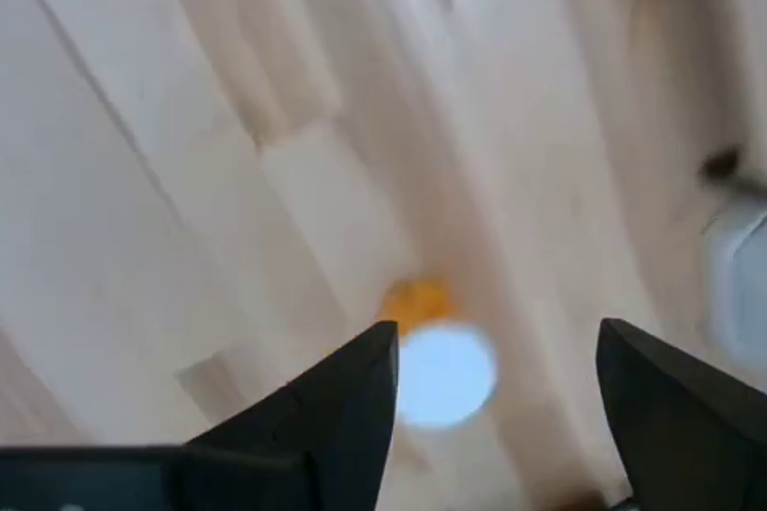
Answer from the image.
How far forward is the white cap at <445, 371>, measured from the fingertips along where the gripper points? approx. 8.6 centimetres
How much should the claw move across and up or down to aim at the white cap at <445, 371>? left: 1.3 centimetres, down: 6.4 centimetres
